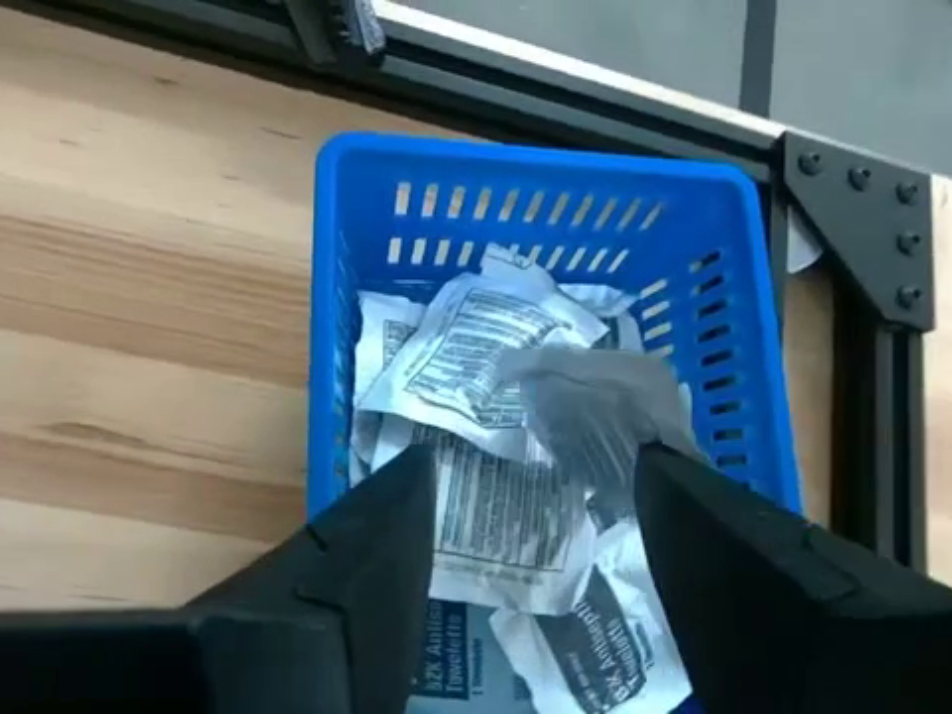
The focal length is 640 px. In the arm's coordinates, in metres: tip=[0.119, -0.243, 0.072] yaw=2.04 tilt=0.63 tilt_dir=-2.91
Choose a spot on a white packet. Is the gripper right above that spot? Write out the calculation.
White packet: pixel (597, 661)
Spot straight below the gripper: (503, 484)
Gap right in the image ≈ 0.023 m
Gap up in the image ≈ -0.039 m
Image right, in the arm's axes = (cos(yaw), sin(yaw)) = (cos(2.04), sin(2.04)) = (-0.452, 0.892)
Image up, in the arm's axes = (-sin(yaw), cos(yaw)) = (-0.892, -0.452)
Move = gap right · image right + gap up · image up = 0.023 · (-0.452, 0.892) + (-0.039) · (-0.892, -0.452) = (0.024, 0.038) m
Goal = tip + move = (0.119, -0.243) + (0.024, 0.038) = (0.143, -0.205) m
Length of the move = √(0.024² + 0.038²) = 0.045 m
Lined up (within 0.02 m)? 0.045 ≥ 0.02, so no
